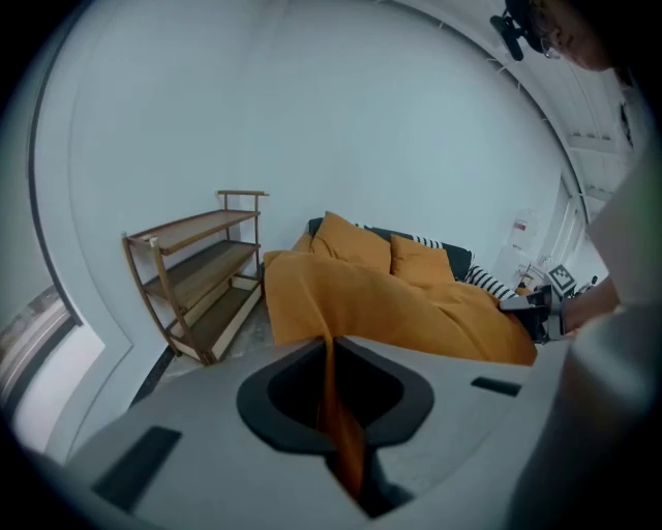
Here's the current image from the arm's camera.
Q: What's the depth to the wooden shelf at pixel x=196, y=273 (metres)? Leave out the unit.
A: 0.595
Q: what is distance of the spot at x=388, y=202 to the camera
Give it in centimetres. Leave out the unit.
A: 105.1
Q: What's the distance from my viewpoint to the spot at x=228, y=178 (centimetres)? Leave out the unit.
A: 91.8
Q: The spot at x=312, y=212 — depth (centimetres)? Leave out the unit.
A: 107.3
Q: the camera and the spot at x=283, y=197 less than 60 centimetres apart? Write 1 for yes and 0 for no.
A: 0
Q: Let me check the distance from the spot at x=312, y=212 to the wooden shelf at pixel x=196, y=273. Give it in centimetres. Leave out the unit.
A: 80.3
